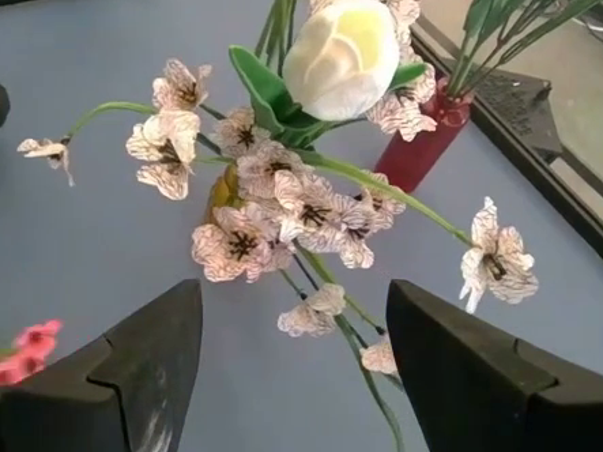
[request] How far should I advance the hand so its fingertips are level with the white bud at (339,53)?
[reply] I'd say 38 millimeters.
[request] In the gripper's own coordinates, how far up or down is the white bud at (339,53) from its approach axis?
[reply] It's 58 millimeters up.
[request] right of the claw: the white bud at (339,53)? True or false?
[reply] true
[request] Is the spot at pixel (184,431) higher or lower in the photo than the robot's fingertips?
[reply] The spot at pixel (184,431) is lower in the photo.
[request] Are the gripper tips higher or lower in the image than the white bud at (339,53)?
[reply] In the image, the gripper tips appear lower than the white bud at (339,53).
